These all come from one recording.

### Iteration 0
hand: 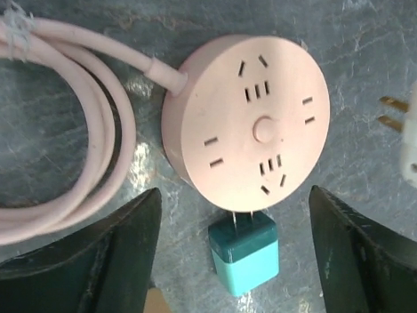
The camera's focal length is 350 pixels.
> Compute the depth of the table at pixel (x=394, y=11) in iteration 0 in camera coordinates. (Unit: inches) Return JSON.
{"value_in": 9.9}
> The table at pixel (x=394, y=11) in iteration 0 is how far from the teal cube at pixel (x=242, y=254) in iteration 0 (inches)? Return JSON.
{"value_in": 8.4}

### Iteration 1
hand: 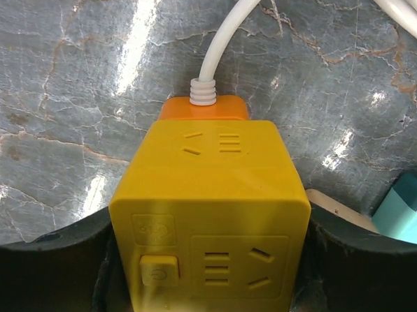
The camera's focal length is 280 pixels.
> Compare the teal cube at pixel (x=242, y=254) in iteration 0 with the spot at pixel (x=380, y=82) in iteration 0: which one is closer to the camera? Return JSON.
{"value": "teal cube at pixel (x=242, y=254) in iteration 0"}
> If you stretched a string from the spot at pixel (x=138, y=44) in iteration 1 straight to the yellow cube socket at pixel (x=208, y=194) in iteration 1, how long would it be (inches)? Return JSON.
{"value_in": 3.9}

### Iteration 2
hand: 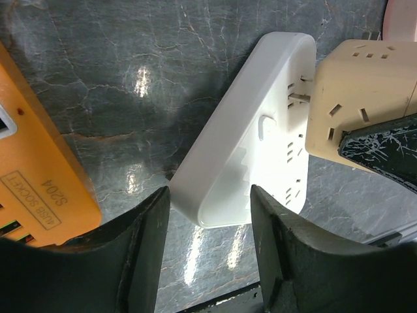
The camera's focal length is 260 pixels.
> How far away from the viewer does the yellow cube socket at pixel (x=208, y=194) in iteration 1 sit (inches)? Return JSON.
{"value_in": 3.2}
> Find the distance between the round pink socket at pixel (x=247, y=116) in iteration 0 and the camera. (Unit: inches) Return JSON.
{"value_in": 7.4}
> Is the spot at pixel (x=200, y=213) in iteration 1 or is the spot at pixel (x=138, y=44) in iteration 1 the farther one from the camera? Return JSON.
{"value": "spot at pixel (x=138, y=44) in iteration 1"}
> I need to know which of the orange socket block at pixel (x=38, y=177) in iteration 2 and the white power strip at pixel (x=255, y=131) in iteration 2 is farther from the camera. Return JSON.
{"value": "white power strip"}
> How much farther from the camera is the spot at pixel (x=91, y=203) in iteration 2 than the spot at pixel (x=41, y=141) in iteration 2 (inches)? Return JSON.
{"value_in": 0.9}
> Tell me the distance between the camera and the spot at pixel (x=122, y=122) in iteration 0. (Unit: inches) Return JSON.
{"value_in": 7.1}
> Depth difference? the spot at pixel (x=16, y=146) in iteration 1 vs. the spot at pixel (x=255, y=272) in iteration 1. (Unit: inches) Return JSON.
{"value_in": 3.2}
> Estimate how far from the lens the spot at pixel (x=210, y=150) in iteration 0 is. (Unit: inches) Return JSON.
{"value_in": 7.2}
